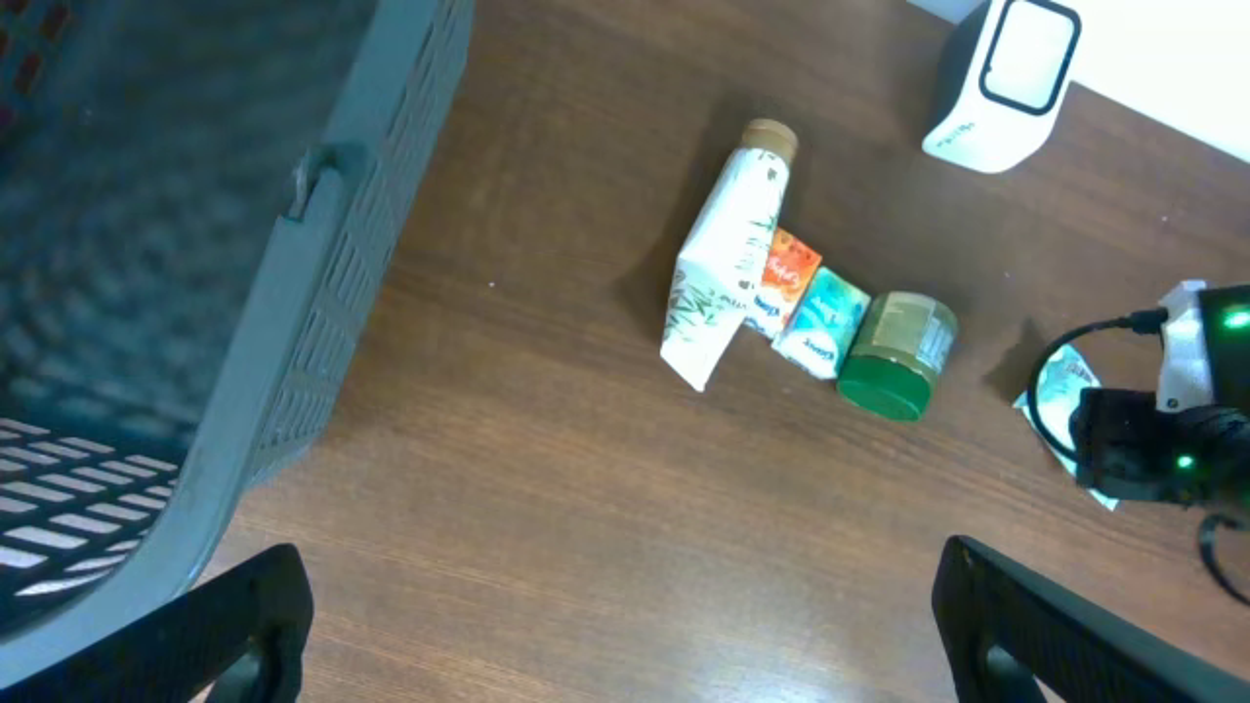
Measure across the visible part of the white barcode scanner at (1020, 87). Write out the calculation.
Physical span ≈ 10.2 cm
Endpoints: (940, 68), (1064, 98)
Apparent span = √((1064 − 940)² + (98 − 68)²) = 128 px
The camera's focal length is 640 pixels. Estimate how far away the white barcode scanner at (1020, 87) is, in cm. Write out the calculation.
Depth = focal length × physical span / apparent span = 640 × 10.2 / 128 = 51.0 cm
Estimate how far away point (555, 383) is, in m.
0.471
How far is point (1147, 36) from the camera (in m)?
0.550
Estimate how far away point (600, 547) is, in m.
0.463
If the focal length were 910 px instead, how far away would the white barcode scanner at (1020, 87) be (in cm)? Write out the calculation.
Depth = focal length × physical span / apparent span = 910 × 10.2 / 128 = 72.5 cm
